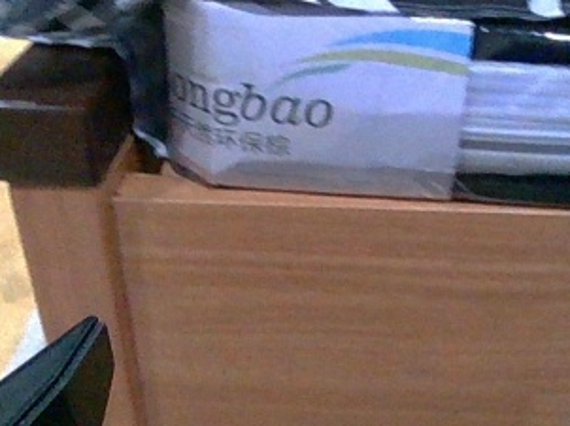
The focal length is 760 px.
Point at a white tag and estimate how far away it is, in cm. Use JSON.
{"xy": [314, 102], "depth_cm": 30.8}
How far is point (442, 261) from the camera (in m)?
0.341
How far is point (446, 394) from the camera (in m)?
0.380
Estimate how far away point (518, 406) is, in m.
0.383
